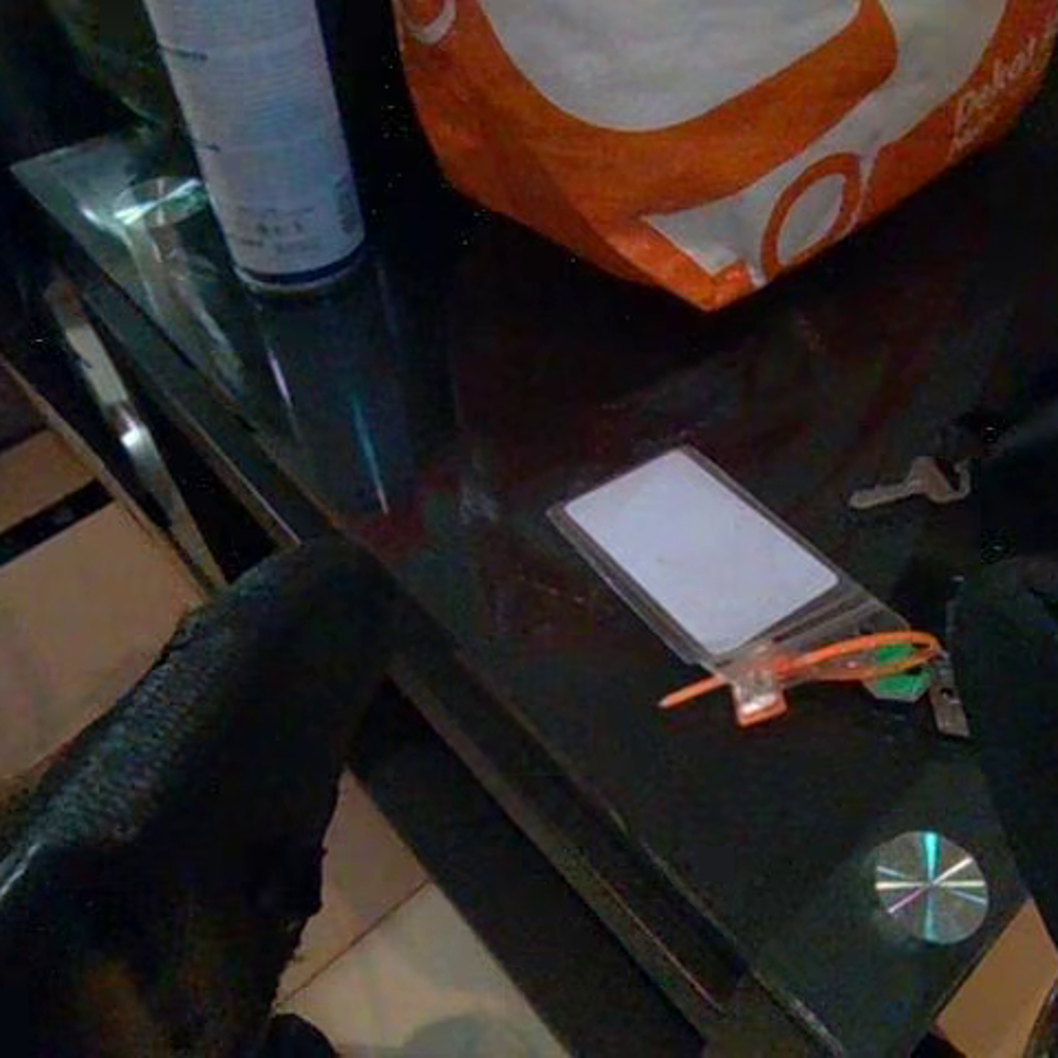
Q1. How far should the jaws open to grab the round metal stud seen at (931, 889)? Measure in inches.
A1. I'd put it at 1.1 inches.

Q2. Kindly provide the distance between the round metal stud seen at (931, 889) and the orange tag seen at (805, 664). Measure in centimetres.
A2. They're about 6.6 centimetres apart.

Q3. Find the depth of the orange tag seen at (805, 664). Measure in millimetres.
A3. 256 millimetres from the camera.

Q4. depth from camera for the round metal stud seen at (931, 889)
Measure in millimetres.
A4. Around 232 millimetres.

